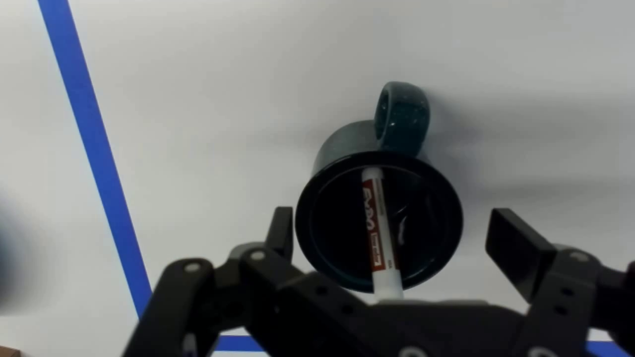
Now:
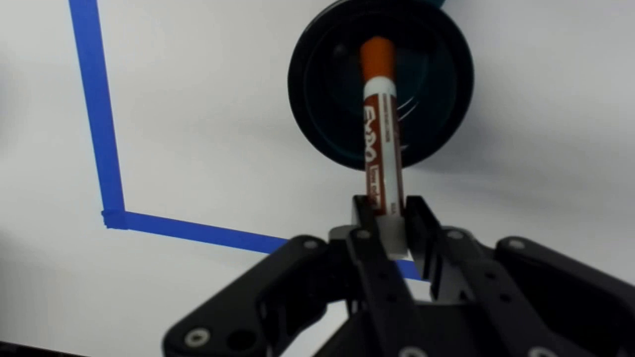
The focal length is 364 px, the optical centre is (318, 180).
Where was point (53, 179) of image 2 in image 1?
[94, 315]
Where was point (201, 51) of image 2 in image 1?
[209, 190]
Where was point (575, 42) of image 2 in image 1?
[546, 127]
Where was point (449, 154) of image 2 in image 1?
hidden
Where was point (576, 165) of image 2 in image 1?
[578, 228]
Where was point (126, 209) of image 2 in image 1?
hidden
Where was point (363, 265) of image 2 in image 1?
on the gripper
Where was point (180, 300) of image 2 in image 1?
out of view
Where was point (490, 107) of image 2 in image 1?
[482, 192]
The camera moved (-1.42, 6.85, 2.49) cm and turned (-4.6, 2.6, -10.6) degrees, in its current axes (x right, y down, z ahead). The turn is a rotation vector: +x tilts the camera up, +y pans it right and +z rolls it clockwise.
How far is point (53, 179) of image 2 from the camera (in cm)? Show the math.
Match in image 1: (94, 315)
Lens distortion: small
Corrected for the turn = (94, 315) rotated by (4.6, -2.6, 10.6) degrees = (57, 242)
Parallax in y = 242 − 179 = 63 px
Pixels from centre = 242 − 180 = 62 px
Depth = (focal length × move down − pixels from centre × move ahead) ÷ parallax = (364 × 6.85 − 62 × 2.49) ÷ 63 = (2493.4 − 154.38) ÷ 63 = 2339.02 ÷ 63 = 37.1 cm
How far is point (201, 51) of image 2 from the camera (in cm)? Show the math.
Match in image 1: (209, 190)
Lens distortion: small
Corrected for the turn = (209, 190) rotated by (4.6, -2.6, 10.6) degrees = (193, 139)
Parallax in y = 139 − 51 = 88 px
Pixels from centre = 139 − 180 = -41 px
Depth = (focal length × move down − pixels from centre × move ahead) ÷ parallax = (364 × 6.85 − (-41) × 2.49) ÷ 88 = (2493.4 − (-102.09)) ÷ 88 = 2595.49 ÷ 88 = 29.5 cm
